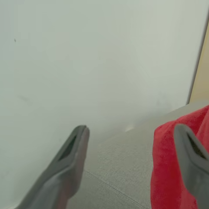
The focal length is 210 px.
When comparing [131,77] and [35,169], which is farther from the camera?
[131,77]

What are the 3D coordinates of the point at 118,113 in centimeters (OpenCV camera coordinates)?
(7.5, 4.7, 105.6)

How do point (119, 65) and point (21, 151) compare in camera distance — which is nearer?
point (21, 151)

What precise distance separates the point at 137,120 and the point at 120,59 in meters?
0.412

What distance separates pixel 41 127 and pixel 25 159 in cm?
11.6

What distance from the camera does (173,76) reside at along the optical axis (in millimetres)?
1422

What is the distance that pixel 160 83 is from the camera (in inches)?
51.44

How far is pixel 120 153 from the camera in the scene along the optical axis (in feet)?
1.862

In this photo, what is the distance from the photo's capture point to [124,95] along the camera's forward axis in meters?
1.051

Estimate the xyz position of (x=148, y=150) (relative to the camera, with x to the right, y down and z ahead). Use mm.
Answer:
(122, 126, 575)

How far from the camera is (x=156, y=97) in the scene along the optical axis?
1321mm

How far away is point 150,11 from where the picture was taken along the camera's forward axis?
1023 mm

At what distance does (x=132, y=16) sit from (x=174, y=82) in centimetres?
70.0

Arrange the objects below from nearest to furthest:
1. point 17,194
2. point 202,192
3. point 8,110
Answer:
point 202,192, point 8,110, point 17,194

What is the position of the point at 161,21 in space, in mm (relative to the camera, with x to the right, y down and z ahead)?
(302, -441, 1117)

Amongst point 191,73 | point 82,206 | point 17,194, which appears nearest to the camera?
point 82,206

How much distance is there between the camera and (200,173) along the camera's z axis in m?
0.074

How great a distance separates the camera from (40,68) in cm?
67.3

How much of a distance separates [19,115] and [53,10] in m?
0.325

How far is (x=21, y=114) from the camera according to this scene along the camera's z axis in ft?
2.173

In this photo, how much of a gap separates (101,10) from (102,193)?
62.7 centimetres

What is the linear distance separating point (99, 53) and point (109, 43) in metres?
0.069

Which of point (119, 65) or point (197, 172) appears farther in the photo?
point (119, 65)
